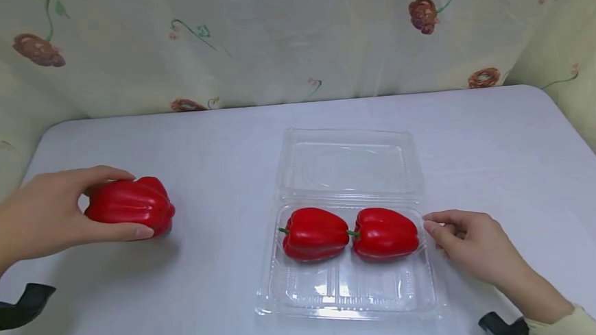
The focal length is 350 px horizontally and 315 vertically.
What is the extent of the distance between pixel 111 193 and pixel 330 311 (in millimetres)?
316

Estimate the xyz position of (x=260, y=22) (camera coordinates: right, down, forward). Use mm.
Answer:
(-58, -250, 537)

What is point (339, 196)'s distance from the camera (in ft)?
1.820

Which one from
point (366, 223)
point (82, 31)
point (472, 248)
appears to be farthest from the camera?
point (82, 31)

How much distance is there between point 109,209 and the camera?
409mm

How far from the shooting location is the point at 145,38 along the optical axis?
21.48 inches

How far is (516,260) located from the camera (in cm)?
37.8

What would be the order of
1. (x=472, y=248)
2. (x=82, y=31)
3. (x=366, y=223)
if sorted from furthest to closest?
(x=82, y=31), (x=366, y=223), (x=472, y=248)

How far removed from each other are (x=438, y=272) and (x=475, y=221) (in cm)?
11.7

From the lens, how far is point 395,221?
481 mm

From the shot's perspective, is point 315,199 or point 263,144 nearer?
point 315,199

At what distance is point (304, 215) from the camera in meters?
0.481

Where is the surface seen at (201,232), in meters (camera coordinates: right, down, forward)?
(-0.145, 0.110, 0.546)

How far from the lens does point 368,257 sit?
0.481 m

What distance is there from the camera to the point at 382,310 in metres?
0.462

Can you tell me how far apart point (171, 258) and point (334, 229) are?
23.9cm

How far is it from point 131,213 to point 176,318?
0.558 ft

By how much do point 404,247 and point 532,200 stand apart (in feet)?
0.772

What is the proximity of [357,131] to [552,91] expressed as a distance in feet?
1.442

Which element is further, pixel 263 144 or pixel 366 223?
pixel 263 144

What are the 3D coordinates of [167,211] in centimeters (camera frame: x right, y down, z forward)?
(-15.4, 5.7, 42.7)

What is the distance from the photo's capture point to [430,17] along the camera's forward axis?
1.757 feet

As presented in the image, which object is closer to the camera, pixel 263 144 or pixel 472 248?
pixel 472 248
